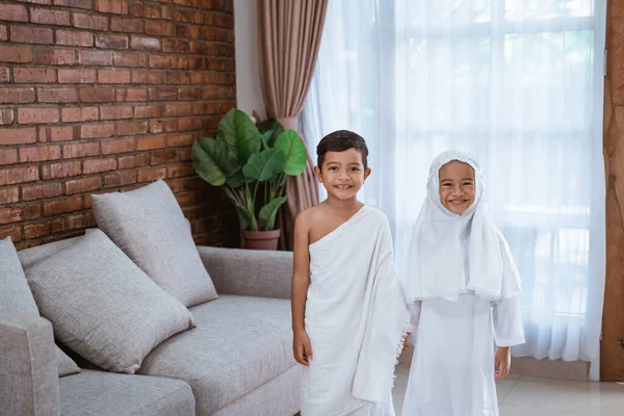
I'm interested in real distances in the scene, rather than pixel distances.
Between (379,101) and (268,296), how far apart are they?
4.20ft

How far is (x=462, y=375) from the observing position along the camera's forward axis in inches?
97.0

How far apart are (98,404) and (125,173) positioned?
1.54 metres

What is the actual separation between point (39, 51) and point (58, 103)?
23 cm

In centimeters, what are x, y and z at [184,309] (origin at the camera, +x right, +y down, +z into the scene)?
(-49, 39, 313)

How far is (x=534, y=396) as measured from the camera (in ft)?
12.4

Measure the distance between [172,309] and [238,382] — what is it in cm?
39

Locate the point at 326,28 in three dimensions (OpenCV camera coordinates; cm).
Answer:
(8, -98, 443)

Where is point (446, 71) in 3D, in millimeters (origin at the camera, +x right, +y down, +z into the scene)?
(686, -697, 4113)

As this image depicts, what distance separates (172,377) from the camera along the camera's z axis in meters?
2.80

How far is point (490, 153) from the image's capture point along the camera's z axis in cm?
405

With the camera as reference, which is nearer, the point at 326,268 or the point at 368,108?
the point at 326,268

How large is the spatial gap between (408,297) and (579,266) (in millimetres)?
1761

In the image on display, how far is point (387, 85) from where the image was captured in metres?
4.27

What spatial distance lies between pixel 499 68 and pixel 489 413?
6.71ft

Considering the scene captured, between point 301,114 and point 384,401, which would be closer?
point 384,401

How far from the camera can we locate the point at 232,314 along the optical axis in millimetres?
3379

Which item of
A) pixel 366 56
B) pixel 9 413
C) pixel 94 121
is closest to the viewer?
pixel 9 413

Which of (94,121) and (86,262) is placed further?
(94,121)

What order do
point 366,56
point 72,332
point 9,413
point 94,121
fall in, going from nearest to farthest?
point 9,413 → point 72,332 → point 94,121 → point 366,56

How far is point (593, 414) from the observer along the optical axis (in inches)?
139

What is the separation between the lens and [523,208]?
4016 millimetres

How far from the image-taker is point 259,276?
3732mm
